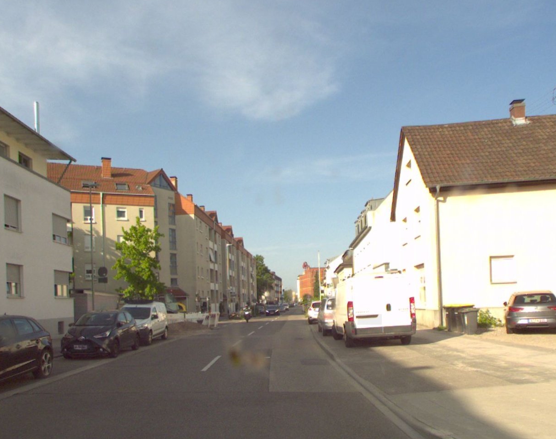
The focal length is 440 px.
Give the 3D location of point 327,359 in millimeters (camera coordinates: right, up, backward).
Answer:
(1341, -3782, -11782)

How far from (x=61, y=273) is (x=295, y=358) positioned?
14996 millimetres

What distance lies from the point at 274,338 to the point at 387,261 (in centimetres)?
1999

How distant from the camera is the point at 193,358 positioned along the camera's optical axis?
39.8 ft

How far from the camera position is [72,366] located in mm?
10760

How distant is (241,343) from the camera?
16.7 m

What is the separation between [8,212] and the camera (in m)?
17.8

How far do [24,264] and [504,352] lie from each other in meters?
18.0

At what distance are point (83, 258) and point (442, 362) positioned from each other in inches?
1538

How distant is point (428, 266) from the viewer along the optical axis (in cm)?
2034

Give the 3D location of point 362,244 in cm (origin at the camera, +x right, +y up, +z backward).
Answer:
(811, -264, -4434)

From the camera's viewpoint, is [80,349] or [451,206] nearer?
[80,349]

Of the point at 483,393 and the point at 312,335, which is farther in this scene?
the point at 312,335

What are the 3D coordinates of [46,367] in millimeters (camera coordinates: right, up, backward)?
(-5189, -3224, -9165)

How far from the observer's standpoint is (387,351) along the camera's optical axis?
40.1 ft

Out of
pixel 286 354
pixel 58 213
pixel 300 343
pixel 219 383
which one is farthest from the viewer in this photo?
pixel 58 213

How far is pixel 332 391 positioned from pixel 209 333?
17.1m

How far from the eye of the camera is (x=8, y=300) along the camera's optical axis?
16758 mm

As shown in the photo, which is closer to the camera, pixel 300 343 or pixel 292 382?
pixel 292 382

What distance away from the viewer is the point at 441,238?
19.8 metres

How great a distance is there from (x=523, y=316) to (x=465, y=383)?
333 inches

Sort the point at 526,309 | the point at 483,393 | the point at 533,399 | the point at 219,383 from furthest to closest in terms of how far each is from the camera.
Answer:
the point at 526,309 → the point at 219,383 → the point at 483,393 → the point at 533,399

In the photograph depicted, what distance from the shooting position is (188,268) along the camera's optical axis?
49801mm
